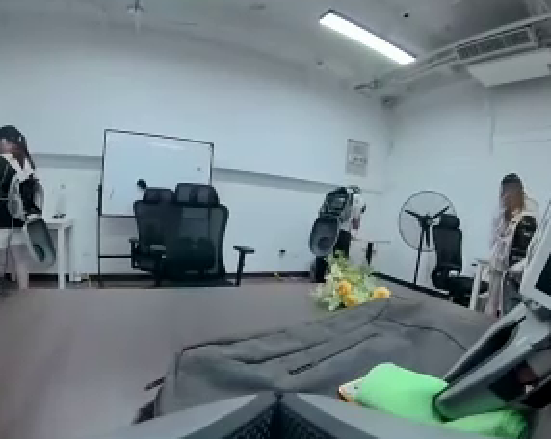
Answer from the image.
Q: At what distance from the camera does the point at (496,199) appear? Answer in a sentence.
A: In camera coordinates, the point at (496,199) has a depth of 3.08 meters.
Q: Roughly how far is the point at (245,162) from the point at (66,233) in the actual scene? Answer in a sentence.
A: The real-world distance between the point at (245,162) and the point at (66,233) is approximately 2.30 meters.
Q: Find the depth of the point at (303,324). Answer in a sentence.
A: The camera is separated from the point at (303,324) by 0.43 meters.
